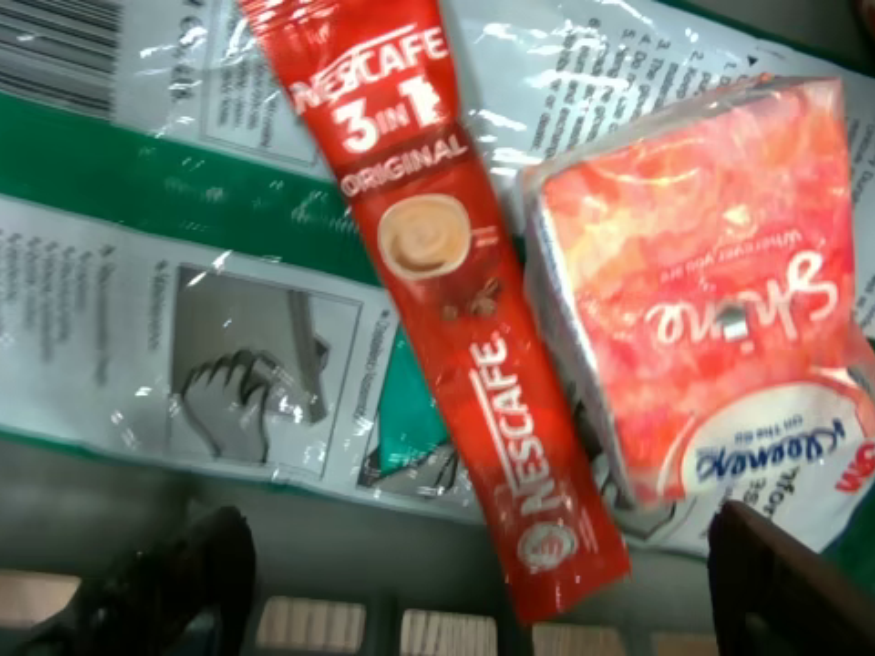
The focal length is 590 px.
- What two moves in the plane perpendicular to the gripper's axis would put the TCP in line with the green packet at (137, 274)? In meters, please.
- Move the gripper 0.073 meters left and 0.028 meters up.
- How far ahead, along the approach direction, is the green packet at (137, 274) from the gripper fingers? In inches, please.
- 1.8 inches ahead.
